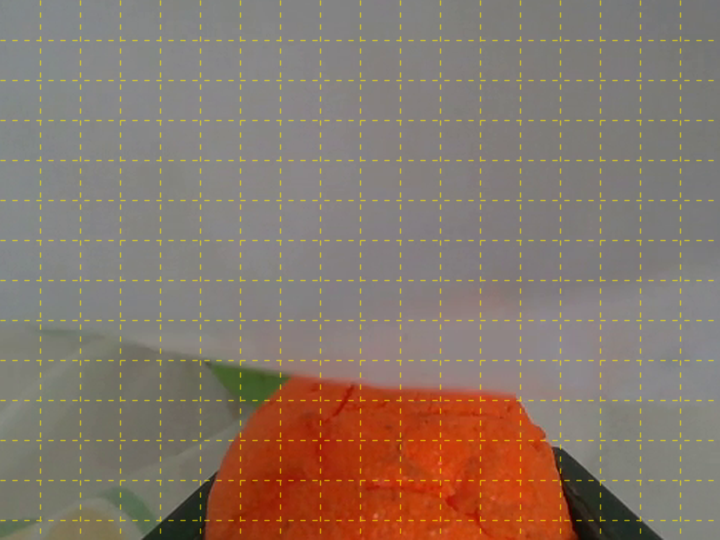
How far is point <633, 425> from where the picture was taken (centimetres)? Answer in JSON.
{"result_cm": 20.6}

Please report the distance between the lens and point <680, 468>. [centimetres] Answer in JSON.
{"result_cm": 19.7}

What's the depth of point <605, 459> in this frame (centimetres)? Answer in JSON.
{"result_cm": 19.8}

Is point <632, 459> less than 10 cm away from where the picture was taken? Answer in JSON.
{"result": false}

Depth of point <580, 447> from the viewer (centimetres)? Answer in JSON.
{"result_cm": 20.0}

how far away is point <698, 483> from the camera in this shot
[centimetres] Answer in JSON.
{"result_cm": 19.4}

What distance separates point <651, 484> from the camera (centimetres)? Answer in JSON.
{"result_cm": 19.3}

